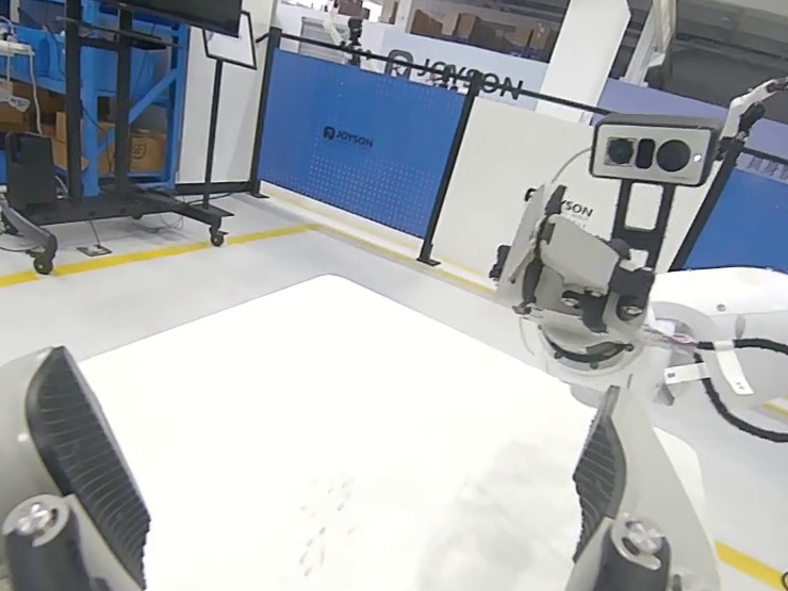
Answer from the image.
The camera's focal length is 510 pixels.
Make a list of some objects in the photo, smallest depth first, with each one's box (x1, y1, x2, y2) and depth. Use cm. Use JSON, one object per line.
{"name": "black speaker", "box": [5, 133, 58, 211], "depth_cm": 218.9}
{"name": "cardboard box", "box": [52, 113, 166, 175], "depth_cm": 293.3}
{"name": "white barrier panel", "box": [433, 98, 706, 277], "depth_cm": 304.3}
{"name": "blue barrier panel", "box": [259, 50, 463, 237], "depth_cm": 340.1}

